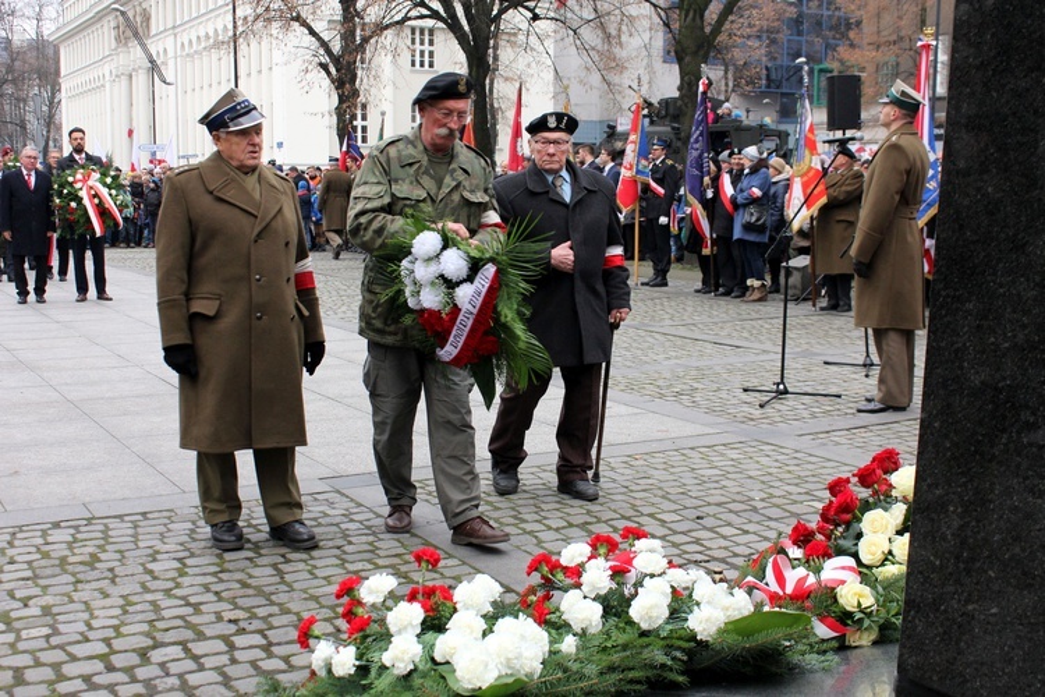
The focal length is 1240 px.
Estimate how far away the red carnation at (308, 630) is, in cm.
348.0
